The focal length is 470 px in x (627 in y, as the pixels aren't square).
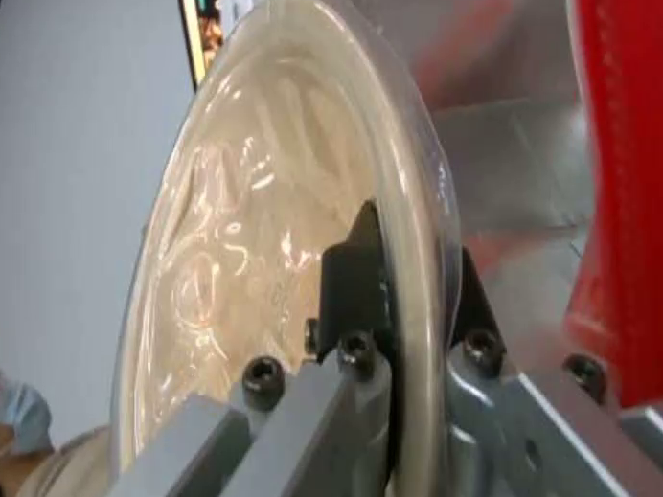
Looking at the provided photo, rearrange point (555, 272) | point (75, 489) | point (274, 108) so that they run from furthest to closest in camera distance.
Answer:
point (75, 489)
point (555, 272)
point (274, 108)

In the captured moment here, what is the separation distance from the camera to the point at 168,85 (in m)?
3.563

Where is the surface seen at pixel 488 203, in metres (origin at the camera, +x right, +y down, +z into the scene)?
(0.120, -0.026, 0.351)

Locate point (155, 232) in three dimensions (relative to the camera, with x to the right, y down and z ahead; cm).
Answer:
(-8.3, -0.6, 22.1)

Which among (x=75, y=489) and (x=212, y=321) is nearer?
(x=212, y=321)

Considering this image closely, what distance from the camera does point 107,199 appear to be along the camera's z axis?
130.15 inches

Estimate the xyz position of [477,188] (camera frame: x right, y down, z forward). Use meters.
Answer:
(0.112, -0.035, 0.353)

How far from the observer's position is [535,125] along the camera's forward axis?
0.376m

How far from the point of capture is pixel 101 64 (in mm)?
3592

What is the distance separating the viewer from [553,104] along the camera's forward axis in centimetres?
38.4

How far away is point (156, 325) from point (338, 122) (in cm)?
11.1

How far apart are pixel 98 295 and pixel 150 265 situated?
3.245m

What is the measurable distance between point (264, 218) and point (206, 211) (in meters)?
0.032

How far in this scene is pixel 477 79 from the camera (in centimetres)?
37.7

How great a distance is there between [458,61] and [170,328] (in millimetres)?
274

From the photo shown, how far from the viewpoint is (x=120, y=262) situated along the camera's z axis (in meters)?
3.179

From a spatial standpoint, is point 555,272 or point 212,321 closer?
point 212,321

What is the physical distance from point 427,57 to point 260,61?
8.20 inches

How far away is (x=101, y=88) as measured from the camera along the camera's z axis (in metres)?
3.540

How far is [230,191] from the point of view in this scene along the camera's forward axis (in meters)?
0.211

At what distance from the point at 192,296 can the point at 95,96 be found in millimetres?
3824

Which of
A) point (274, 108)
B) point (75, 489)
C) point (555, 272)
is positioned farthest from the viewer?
point (75, 489)

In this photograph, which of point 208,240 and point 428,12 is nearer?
point 208,240
